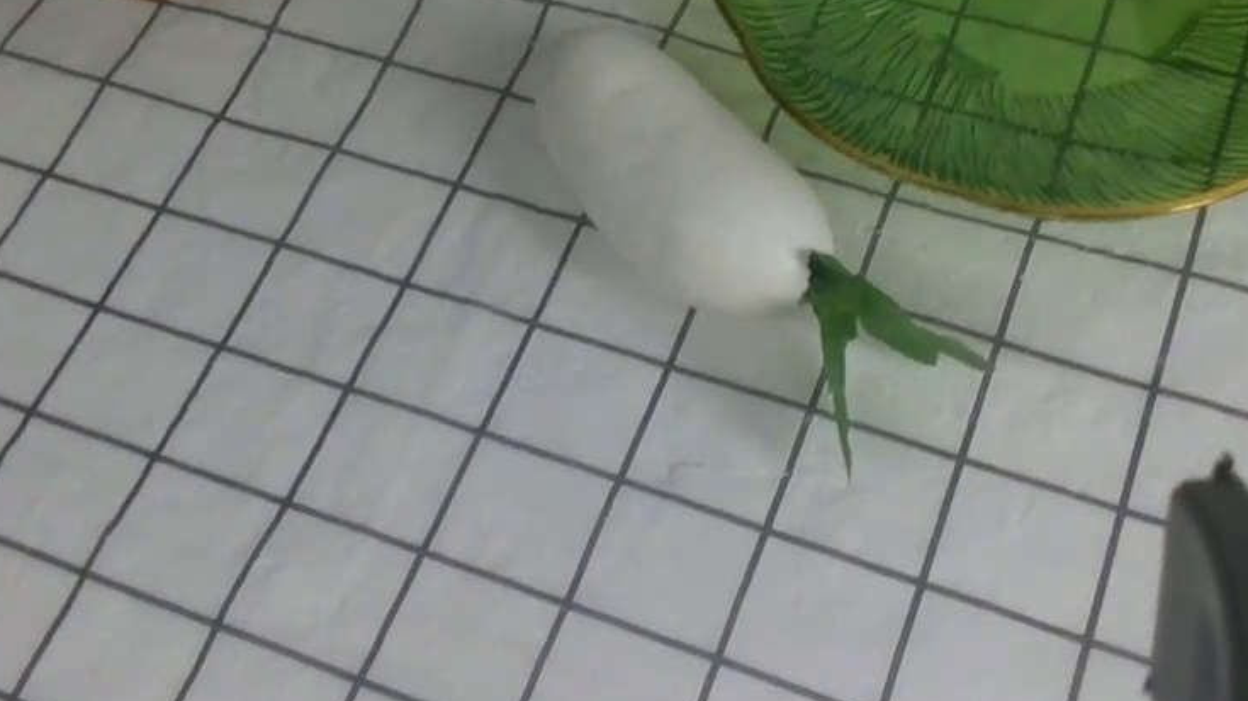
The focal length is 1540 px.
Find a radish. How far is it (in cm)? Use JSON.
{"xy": [685, 170], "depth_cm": 45.9}
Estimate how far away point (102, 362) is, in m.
0.51
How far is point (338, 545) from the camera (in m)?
0.46
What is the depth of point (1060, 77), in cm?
52.2
